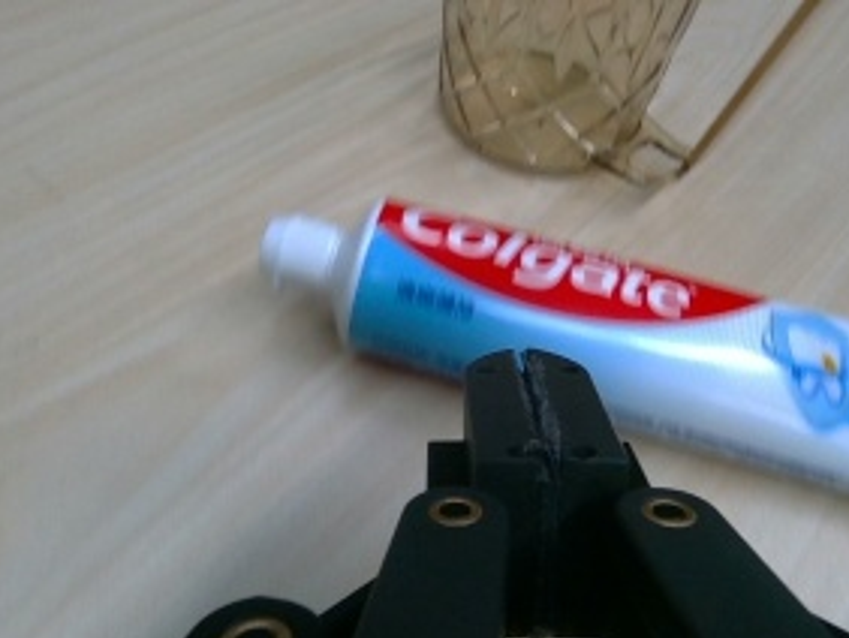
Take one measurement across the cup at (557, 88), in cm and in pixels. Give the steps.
Actual size ≈ 6.8 cm
Endpoints: (441, 88), (654, 88)
Apparent size = 654 - 441 = 213 px
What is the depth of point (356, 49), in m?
0.241
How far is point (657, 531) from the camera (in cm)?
6.8
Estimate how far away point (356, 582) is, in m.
0.145
